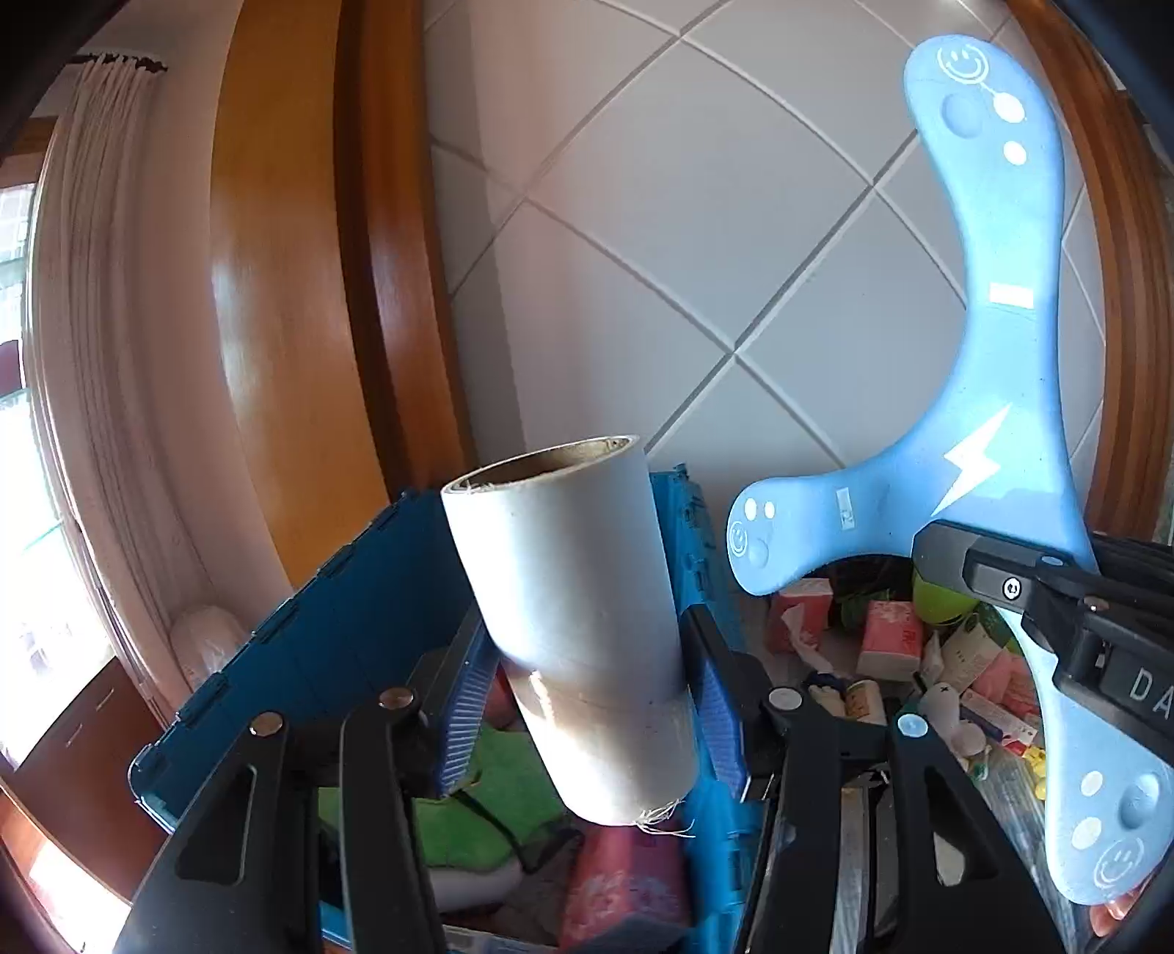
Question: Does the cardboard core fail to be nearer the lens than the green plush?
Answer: No.

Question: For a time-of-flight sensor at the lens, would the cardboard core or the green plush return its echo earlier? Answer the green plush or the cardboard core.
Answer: The cardboard core.

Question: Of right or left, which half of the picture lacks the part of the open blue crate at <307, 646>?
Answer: Right.

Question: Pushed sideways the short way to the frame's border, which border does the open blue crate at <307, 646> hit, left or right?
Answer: Left.

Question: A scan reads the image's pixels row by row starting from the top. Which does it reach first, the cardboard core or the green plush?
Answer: The cardboard core.

